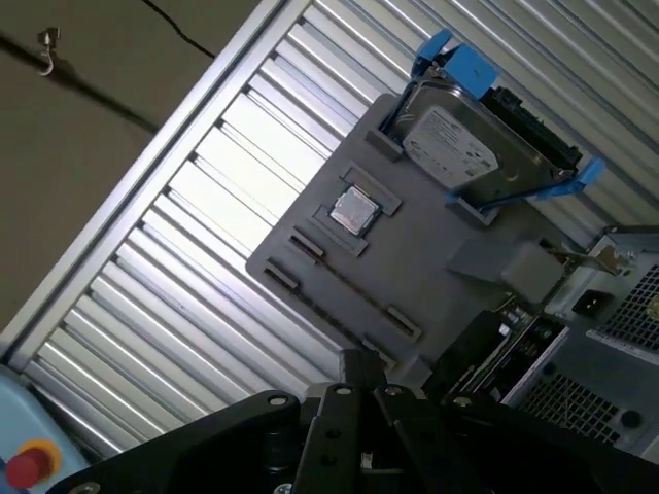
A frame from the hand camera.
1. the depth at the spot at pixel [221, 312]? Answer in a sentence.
Along the camera's viewing axis, the spot at pixel [221, 312] is 375 mm out.
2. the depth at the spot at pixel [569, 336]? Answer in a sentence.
Along the camera's viewing axis, the spot at pixel [569, 336] is 315 mm out.
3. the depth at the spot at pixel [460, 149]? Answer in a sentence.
Along the camera's viewing axis, the spot at pixel [460, 149] is 273 mm out.
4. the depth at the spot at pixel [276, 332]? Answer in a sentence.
Along the camera's viewing axis, the spot at pixel [276, 332] is 377 mm out.
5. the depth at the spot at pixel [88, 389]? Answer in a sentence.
Along the camera's viewing axis, the spot at pixel [88, 389] is 376 mm out.
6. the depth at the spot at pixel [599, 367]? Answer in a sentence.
Along the camera's viewing axis, the spot at pixel [599, 367] is 271 mm out.
